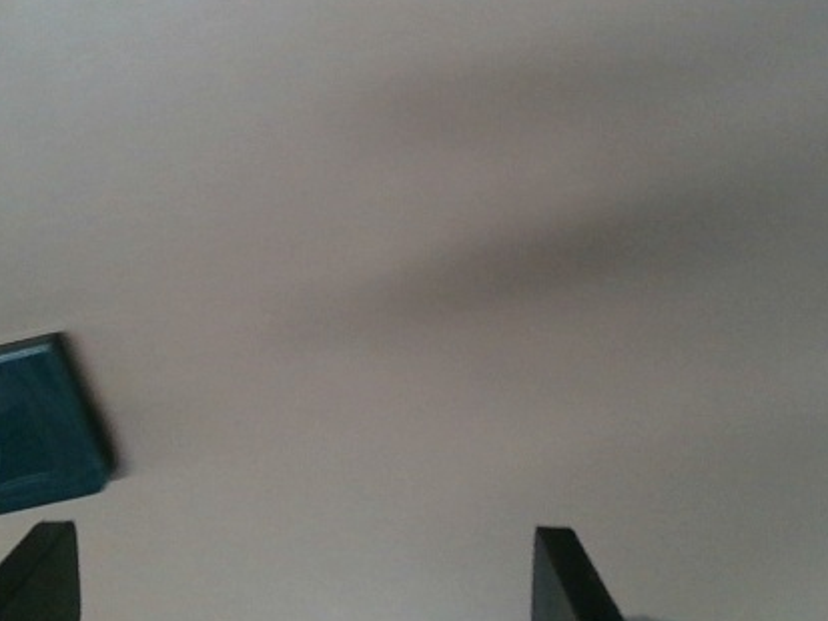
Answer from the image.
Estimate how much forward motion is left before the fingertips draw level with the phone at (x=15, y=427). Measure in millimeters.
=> 214
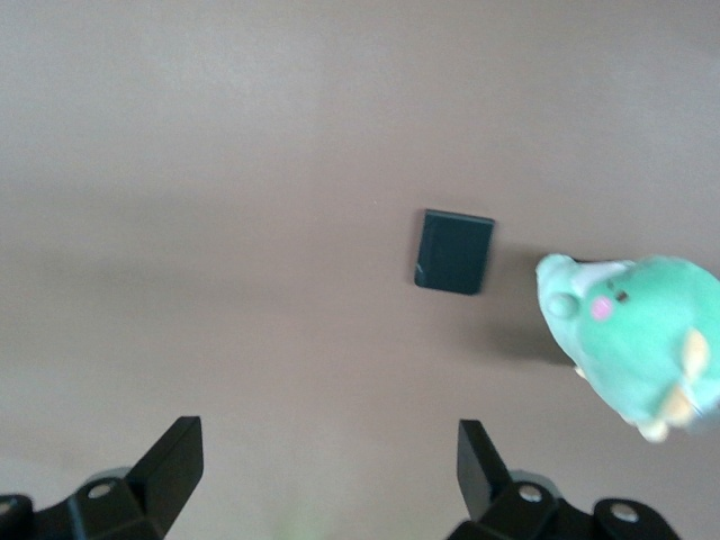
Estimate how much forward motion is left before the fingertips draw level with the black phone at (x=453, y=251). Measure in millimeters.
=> 307
